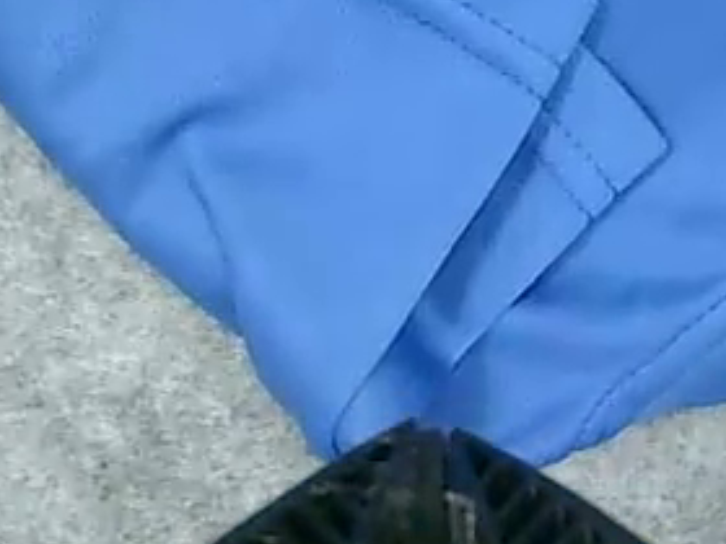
Query: Need depth of the blue shirt at [356, 14] from the camera.
Result: 20 centimetres
Query: farther from camera: the spot at [343, 24] or the spot at [172, 436]?
Result: the spot at [172, 436]
Query: Camera-to-spot at [1, 472] range?
Result: 25 centimetres
